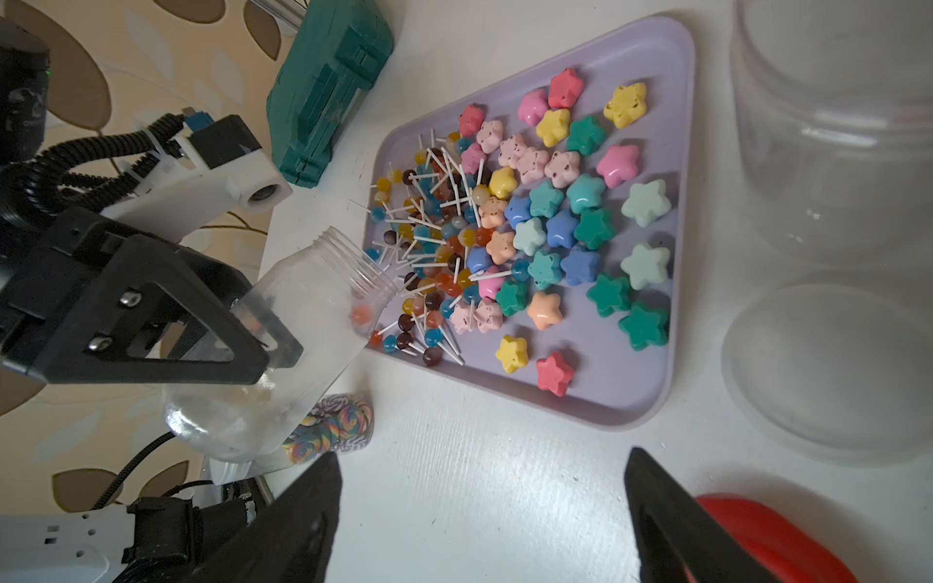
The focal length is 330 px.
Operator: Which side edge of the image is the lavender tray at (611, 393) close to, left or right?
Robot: right
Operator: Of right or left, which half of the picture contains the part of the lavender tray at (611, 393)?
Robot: right
